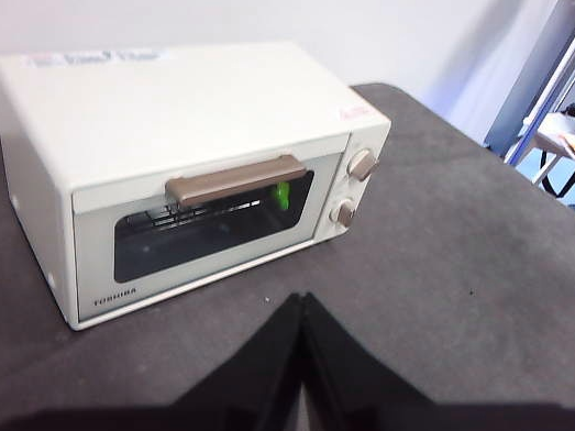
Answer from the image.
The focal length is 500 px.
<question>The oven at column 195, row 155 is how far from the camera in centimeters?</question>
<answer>approx. 43.2 cm</answer>
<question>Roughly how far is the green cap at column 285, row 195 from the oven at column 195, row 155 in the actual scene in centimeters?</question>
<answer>approx. 15.1 cm</answer>
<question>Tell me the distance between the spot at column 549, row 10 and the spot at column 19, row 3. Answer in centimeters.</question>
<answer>approx. 137.8 cm</answer>
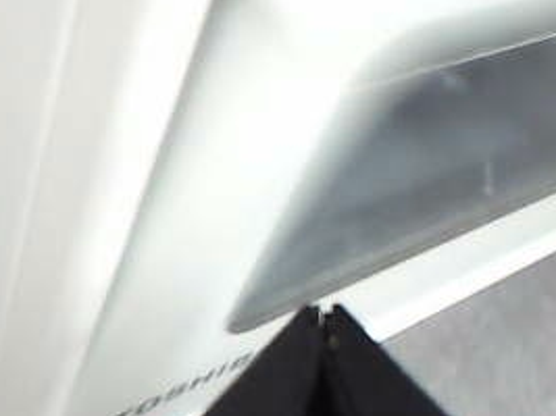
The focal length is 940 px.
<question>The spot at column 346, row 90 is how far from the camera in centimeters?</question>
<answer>approx. 13.0 cm</answer>
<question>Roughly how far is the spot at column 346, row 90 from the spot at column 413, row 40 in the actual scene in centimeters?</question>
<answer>approx. 1.1 cm</answer>
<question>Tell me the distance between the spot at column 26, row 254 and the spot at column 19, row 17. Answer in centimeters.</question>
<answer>approx. 3.8 cm</answer>
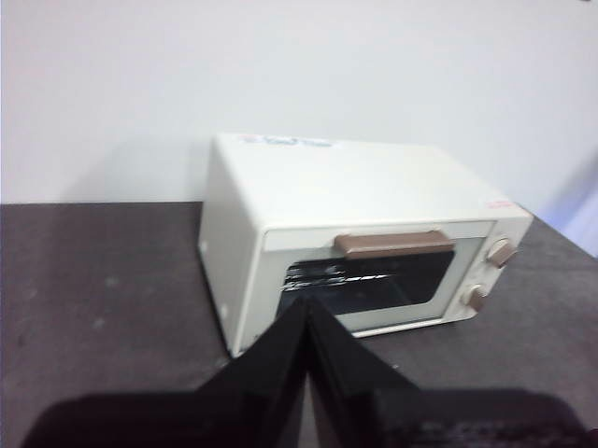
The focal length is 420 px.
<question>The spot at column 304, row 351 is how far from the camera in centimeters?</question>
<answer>approx. 11.2 cm</answer>
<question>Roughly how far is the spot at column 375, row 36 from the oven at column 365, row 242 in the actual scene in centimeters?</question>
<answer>approx. 46.2 cm</answer>
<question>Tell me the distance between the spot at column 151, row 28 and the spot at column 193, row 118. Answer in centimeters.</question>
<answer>approx. 14.3 cm</answer>
